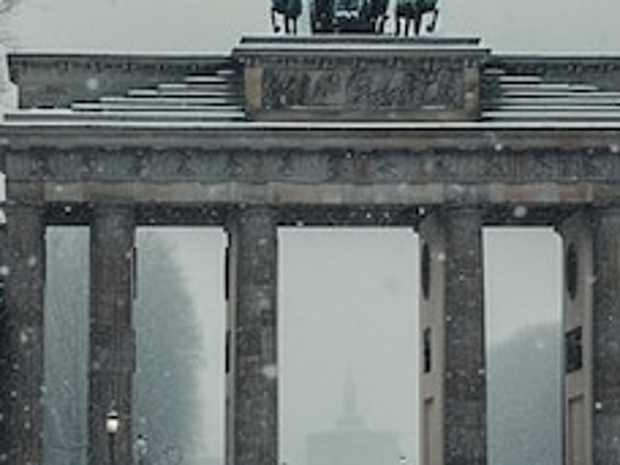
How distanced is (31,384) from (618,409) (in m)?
18.9

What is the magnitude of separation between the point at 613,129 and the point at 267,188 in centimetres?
1134

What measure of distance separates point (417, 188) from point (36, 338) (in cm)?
1323

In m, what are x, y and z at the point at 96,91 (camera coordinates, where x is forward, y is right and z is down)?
(78.24, -7.08, -4.69)

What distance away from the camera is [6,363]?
252ft

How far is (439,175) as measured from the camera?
7690cm

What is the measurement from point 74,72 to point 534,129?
1536cm

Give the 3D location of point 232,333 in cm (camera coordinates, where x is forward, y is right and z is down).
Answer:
(7766, -255, 331)

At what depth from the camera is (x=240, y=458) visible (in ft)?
248

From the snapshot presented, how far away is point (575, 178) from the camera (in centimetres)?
7698

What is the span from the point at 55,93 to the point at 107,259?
6.14m

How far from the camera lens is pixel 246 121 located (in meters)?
76.8

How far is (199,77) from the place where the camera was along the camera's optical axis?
79210 millimetres

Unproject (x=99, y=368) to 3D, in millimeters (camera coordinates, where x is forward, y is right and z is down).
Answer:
(74890, -6684, 4312)

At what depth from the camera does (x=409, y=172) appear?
7691cm

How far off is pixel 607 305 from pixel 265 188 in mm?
11727

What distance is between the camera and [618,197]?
76.8 meters

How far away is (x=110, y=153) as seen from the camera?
250ft
